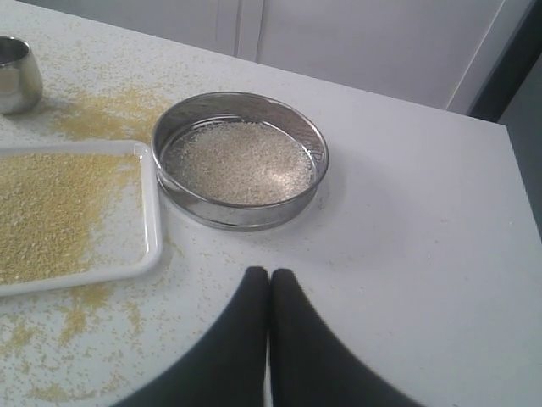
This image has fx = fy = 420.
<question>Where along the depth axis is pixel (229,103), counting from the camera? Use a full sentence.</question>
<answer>The estimated depth of pixel (229,103) from the camera is 56.7 centimetres.</answer>
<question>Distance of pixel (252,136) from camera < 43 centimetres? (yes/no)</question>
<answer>no</answer>
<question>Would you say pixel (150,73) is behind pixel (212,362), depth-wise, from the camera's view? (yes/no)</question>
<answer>yes</answer>
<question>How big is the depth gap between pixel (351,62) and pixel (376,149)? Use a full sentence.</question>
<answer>The additional distance from the camera to pixel (351,62), beyond pixel (376,149), is 48.8 centimetres.</answer>
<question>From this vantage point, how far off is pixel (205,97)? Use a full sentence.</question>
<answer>The distance between the lens and pixel (205,97) is 54.6 centimetres.</answer>
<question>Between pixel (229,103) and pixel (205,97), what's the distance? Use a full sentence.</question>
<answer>The distance from pixel (229,103) to pixel (205,97) is 3.7 centimetres.</answer>
